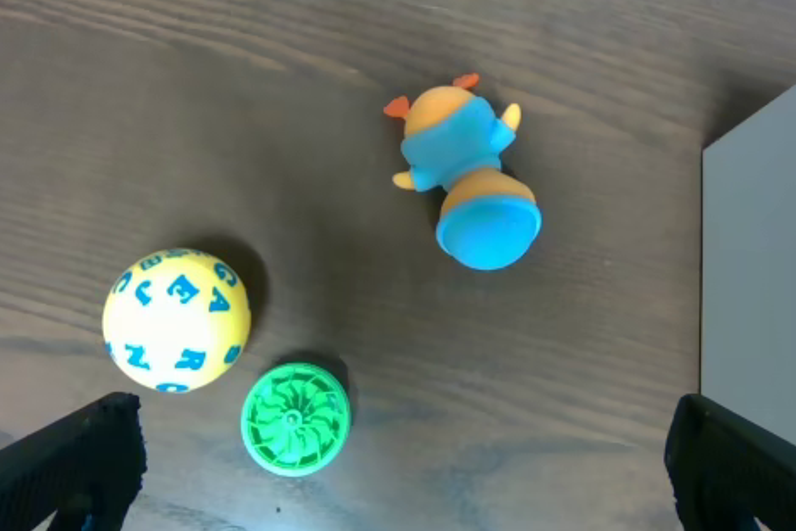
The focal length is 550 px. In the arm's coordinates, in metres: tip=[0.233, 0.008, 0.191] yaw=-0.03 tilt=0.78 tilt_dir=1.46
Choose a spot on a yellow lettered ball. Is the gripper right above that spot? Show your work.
Yellow lettered ball: pixel (177, 311)
Going straight down, the gripper lands at: (363, 415)
Gap right in the picture ≈ -0.082 m
Gap up in the picture ≈ 0.042 m
Picture right, in the arm's axes = (cos(yaw), sin(yaw)) = (cos(-0.03), sin(-0.03)) = (1.000, -0.030)
Picture up, in the arm's axes = (-sin(yaw), cos(yaw)) = (0.030, 1.000)
Move = gap right * picture right + gap up * picture up = -0.082 * (1.000, -0.030) + 0.042 * (0.030, 1.000) = (-0.081, 0.044) m
Goal = tip + move = (0.233, 0.008) + (-0.081, 0.044) = (0.152, 0.052) m
Length of the move = sqrt((-0.081)^2 + 0.044^2) = 0.092 m
Lined up (within 0.02 m)? 0.092 >= 0.02, so no
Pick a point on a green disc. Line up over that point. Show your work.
Green disc: pixel (297, 418)
Going straight down, the gripper lands at: (363, 415)
Gap right in the picture ≈ -0.031 m
Gap up in the picture ≈ -0.001 m
Picture right, in the arm's axes = (cos(yaw), sin(yaw)) = (cos(-0.03), sin(-0.03)) = (1.000, -0.030)
Picture up, in the arm's axes = (-sin(yaw), cos(yaw)) = (0.030, 1.000)
Move = gap right * picture right + gap up * picture up = -0.031 * (1.000, -0.030) + (-0.001) * (0.030, 1.000) = (-0.031, 0.000) m
Goal = tip + move = (0.233, 0.008) + (-0.031, 0.000) = (0.202, 0.008) m
Length of the move = sqrt((-0.031)^2 + 0.000^2) = 0.031 m
Already lined up (within 0.02 m)? 0.031 >= 0.02, so no
